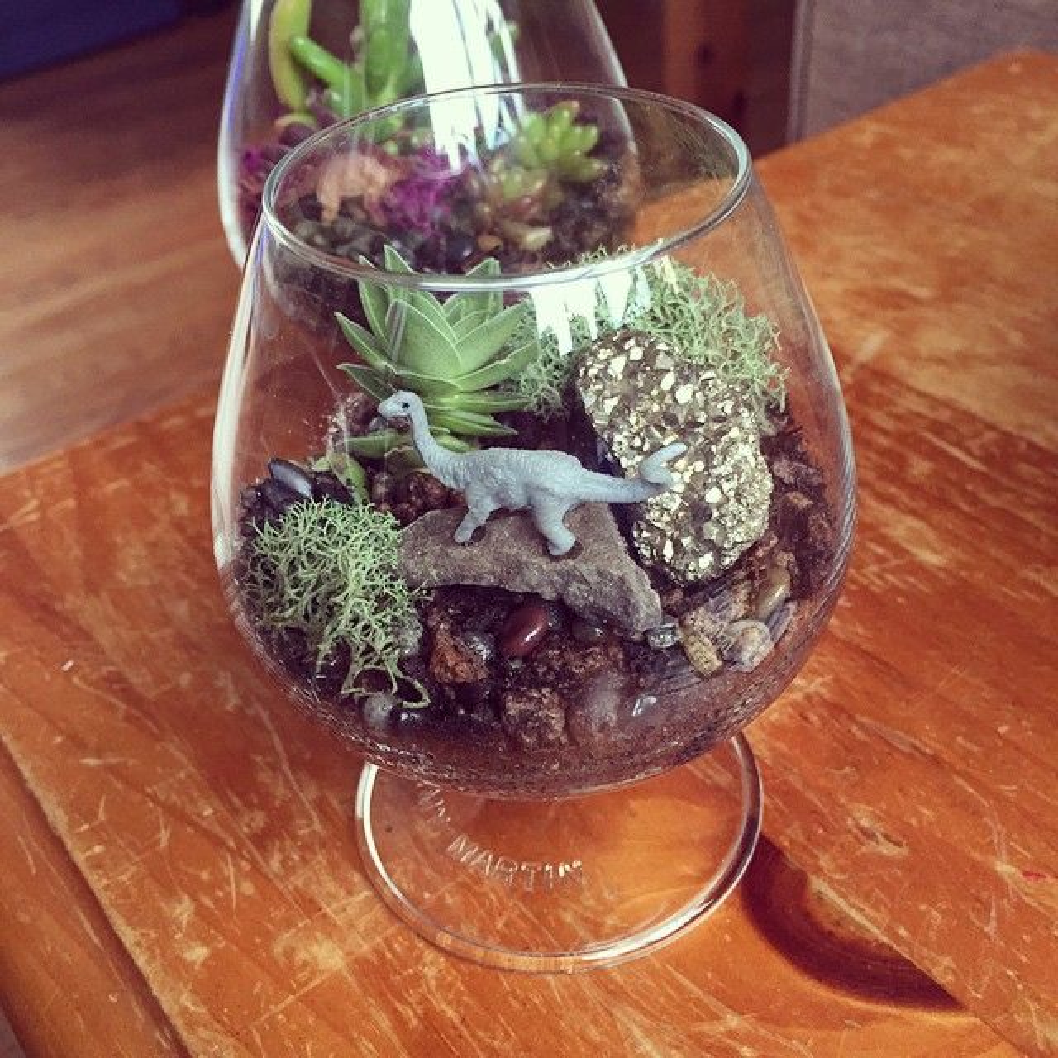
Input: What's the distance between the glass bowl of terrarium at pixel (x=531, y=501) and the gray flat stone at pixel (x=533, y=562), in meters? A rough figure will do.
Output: 0.01 meters
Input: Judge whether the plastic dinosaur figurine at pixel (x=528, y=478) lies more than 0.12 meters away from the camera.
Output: Yes
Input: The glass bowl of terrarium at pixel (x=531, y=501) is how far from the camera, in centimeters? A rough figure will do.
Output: 29 centimeters
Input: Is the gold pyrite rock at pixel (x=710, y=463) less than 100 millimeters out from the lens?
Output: No
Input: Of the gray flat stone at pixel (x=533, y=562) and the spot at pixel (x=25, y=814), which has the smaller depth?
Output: The gray flat stone at pixel (x=533, y=562)
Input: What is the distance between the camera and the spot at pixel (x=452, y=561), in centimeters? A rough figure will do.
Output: 29 centimeters
